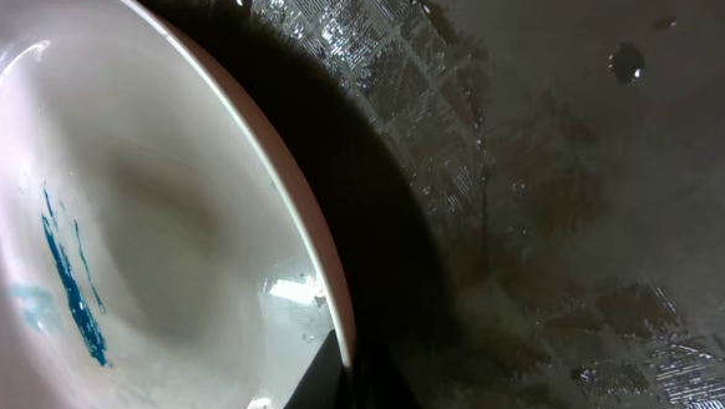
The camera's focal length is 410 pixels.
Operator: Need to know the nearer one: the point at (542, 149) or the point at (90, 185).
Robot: point at (542, 149)
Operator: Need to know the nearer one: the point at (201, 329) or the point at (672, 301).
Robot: point at (672, 301)
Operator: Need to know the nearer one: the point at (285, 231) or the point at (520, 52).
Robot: point at (520, 52)
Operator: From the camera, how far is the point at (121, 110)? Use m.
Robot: 0.11
